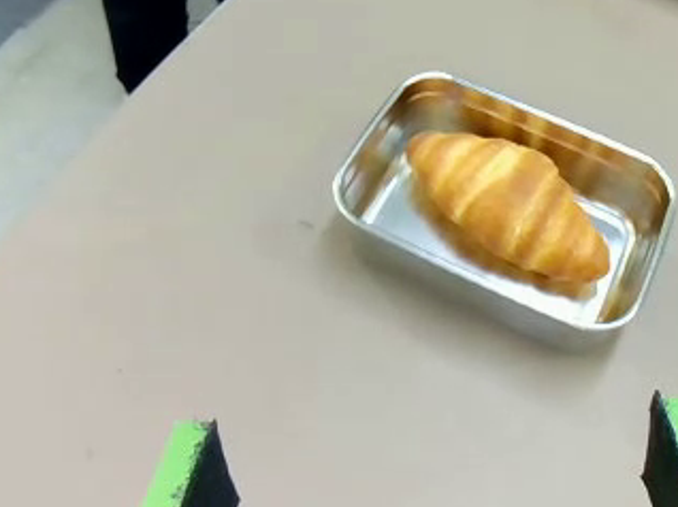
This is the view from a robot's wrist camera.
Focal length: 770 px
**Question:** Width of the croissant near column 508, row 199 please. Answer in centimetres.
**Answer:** 6.8 cm

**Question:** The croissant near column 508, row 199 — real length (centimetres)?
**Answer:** 13.6 cm

